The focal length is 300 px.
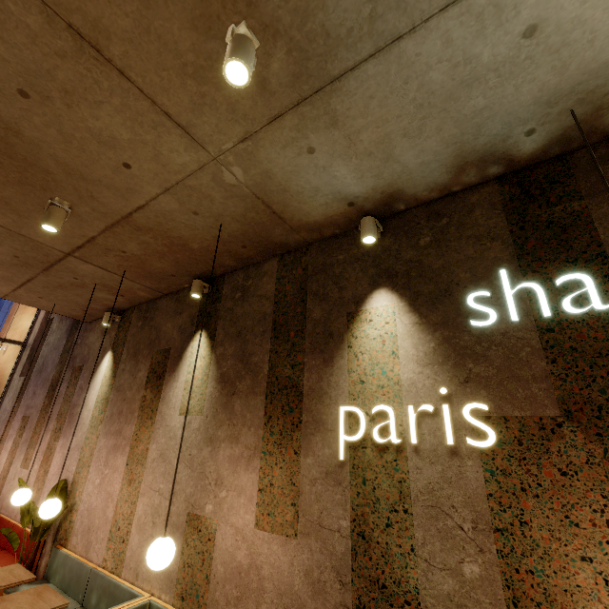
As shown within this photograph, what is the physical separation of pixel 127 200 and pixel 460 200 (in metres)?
3.34

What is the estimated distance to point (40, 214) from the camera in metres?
3.45

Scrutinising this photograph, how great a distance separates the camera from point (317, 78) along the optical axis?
2029 mm

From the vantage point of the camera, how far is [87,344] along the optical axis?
21.5 ft

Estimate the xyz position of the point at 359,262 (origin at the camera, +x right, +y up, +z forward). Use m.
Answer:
(0.59, 0.46, 3.27)

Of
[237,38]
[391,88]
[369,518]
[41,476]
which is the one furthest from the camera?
[41,476]

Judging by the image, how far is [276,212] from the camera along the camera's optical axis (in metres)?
3.27

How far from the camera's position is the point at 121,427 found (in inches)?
185

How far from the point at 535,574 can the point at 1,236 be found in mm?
6125

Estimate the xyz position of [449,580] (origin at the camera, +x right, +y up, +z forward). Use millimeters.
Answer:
(939, -1788, 1970)

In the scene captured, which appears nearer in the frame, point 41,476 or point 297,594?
point 297,594

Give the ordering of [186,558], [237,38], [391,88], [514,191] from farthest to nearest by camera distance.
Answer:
[186,558], [514,191], [391,88], [237,38]

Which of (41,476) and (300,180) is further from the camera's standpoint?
(41,476)

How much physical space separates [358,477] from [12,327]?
13456mm

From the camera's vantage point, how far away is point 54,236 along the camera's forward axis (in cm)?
384

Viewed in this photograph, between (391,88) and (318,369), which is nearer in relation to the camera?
(391,88)

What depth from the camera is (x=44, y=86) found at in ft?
7.04

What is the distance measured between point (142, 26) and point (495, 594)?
3998mm

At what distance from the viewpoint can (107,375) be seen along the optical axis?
18.2ft

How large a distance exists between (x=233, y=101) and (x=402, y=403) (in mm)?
2658

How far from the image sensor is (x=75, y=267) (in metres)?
4.57

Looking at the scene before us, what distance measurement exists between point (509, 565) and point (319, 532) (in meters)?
1.35

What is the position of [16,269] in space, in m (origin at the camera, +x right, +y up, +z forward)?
(-4.44, 0.54, 4.70)
